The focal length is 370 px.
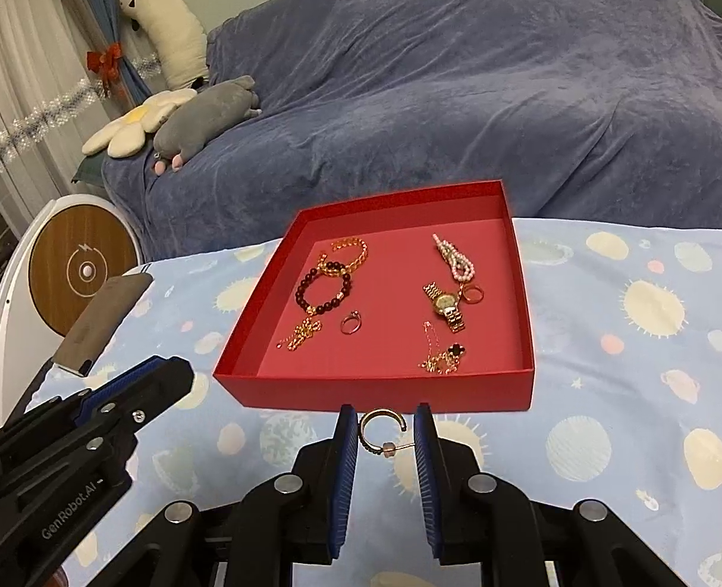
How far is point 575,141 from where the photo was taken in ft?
2.039

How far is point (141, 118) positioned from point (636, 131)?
1.546 metres

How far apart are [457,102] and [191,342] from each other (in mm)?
726

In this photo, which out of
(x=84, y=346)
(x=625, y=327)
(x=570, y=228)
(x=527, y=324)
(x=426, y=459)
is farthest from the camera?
(x=84, y=346)

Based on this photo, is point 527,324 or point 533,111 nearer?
point 527,324

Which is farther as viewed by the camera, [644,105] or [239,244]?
[239,244]

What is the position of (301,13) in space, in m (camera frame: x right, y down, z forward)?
(-0.251, -1.109, 1.122)

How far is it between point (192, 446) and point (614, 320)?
1.258ft

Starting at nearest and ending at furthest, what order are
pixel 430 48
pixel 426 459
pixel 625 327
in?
pixel 426 459
pixel 625 327
pixel 430 48

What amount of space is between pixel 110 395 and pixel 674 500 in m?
0.318

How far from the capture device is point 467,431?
23.0 centimetres

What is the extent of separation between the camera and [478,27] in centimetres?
85.1

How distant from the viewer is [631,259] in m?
0.291

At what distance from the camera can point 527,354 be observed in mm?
219

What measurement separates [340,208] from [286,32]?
124.4cm

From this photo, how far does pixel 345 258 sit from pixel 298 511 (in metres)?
0.355

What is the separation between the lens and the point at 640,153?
1.866 feet

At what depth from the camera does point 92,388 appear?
0.388 m

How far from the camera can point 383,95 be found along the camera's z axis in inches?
36.08

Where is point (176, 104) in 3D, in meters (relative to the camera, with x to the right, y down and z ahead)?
(-0.678, -0.695, 1.085)

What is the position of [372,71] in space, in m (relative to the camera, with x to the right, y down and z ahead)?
(0.026, -0.705, 1.010)

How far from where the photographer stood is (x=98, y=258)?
0.998 meters

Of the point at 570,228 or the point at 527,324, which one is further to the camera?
the point at 570,228
